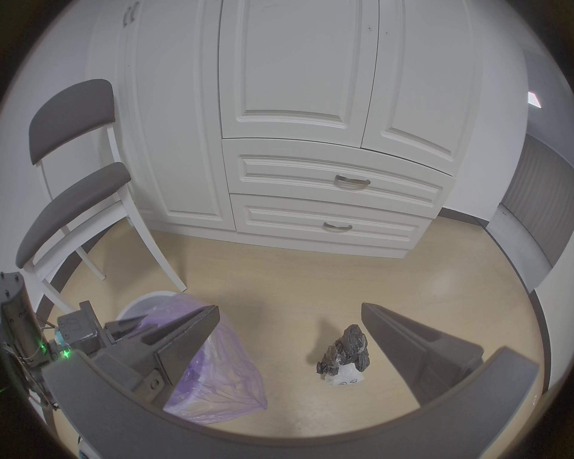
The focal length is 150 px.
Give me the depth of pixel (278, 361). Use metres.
Around 0.349 m
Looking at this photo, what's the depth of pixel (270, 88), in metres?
Around 0.302 m
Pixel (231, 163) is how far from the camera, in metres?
Around 0.440 m
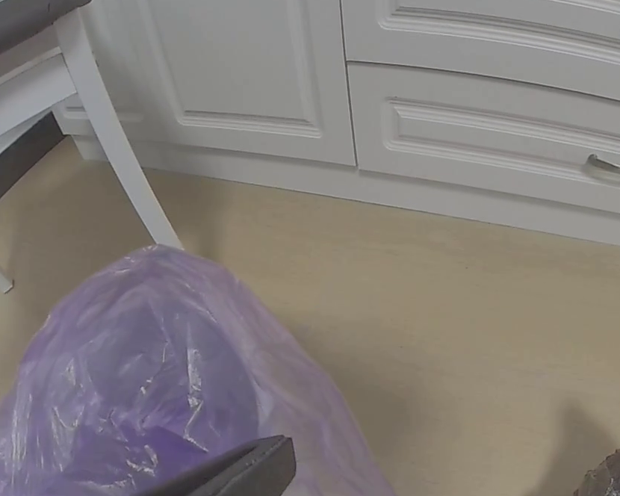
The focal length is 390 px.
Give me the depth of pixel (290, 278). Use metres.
Around 0.605 m
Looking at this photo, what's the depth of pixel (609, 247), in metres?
Around 0.500 m
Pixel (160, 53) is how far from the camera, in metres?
Around 0.632 m
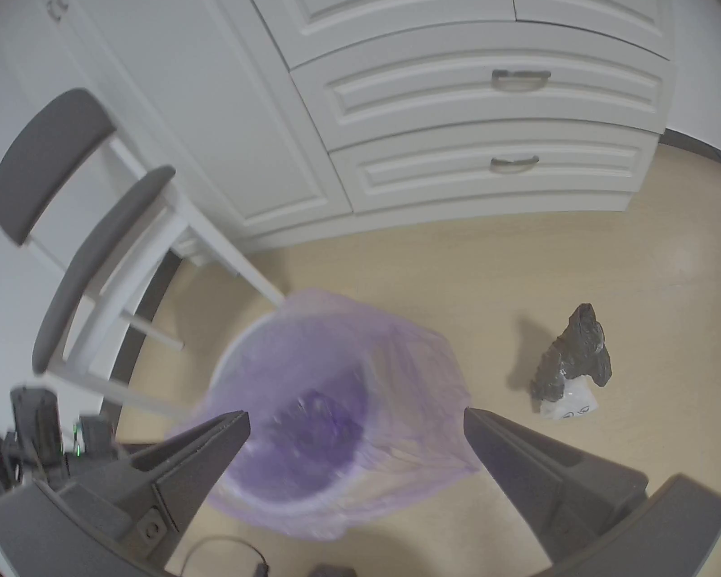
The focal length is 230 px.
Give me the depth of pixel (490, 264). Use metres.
Around 0.496 m
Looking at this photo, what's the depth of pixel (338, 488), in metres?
Around 0.157 m
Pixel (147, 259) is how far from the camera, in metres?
Around 0.266 m
